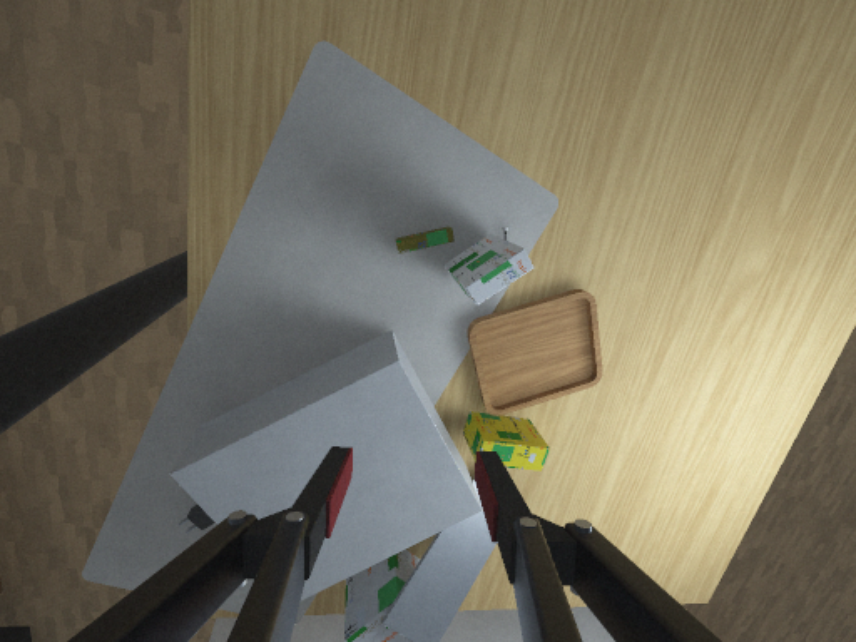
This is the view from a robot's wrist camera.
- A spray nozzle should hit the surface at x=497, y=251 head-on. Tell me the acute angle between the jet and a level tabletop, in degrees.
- Roughly 0°
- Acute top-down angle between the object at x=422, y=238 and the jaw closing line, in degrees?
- Roughly 13°
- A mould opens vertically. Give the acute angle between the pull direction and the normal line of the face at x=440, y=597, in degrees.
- Roughly 27°
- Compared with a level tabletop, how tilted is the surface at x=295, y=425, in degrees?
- Roughly 0°
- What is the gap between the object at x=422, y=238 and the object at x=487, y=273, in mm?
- Roughly 17mm
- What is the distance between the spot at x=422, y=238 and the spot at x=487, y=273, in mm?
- Roughly 87mm
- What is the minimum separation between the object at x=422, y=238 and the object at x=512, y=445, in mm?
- Roughly 199mm
